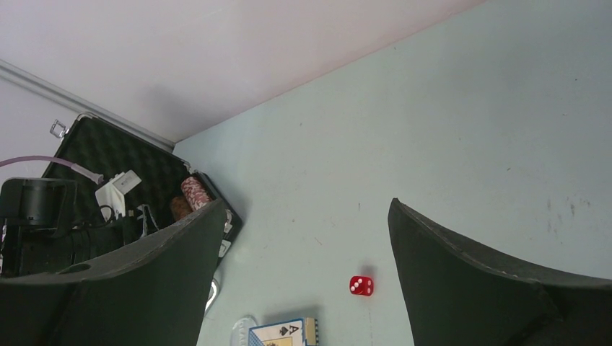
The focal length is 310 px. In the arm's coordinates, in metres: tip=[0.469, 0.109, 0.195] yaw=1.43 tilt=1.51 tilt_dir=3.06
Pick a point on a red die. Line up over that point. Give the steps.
Red die: at (362, 284)
Going straight down, the gripper lands at: (450, 282)
Offset right in the image ≈ -0.077 m
Offset up in the image ≈ 0.009 m
Image right, in the arm's axes = (cos(yaw), sin(yaw)) = (cos(1.43), sin(1.43)) = (0.140, 0.990)
Image up, in the arm's axes = (-sin(yaw), cos(yaw)) = (-0.990, 0.140)
Move = offset right × image right + offset up × image up = -0.077 × (0.140, 0.990) + 0.009 × (-0.990, 0.140) = (-0.020, -0.075) m
Target = tip + move = (0.469, 0.109) + (-0.020, -0.075) = (0.449, 0.034) m
Length of the move = √((-0.020)² + (-0.075)²) = 0.078 m
Lined up before the move (within 0.02 m)? 0.078 ≥ 0.02, so no
